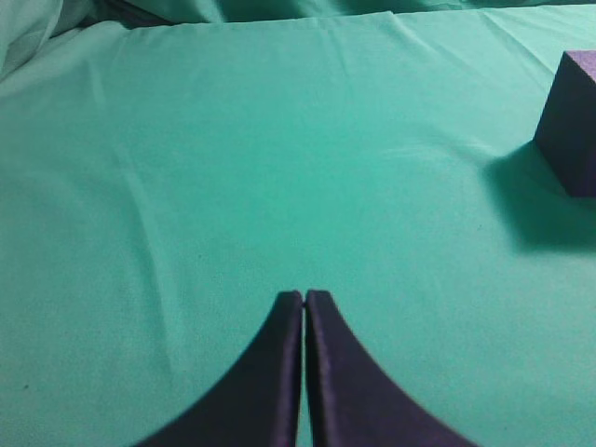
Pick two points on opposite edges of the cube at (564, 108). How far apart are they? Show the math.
Physical span ≈ 10.2 cm
Edge pixels: (564, 51), (564, 189)
Span in pixels = 189 - 51 = 138 px
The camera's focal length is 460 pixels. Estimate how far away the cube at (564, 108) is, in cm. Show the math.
Distance from the camera = focal length × physical span / span in pixels = 460 × 10.2 / 138 = 34.0 cm
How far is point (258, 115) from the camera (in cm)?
44.4
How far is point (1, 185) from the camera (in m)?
0.379
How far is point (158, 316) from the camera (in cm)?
27.8
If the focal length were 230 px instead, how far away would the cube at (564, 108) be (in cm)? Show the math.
Distance from the camera = focal length × physical span / span in pixels = 230 × 10.2 / 138 = 17.0 cm
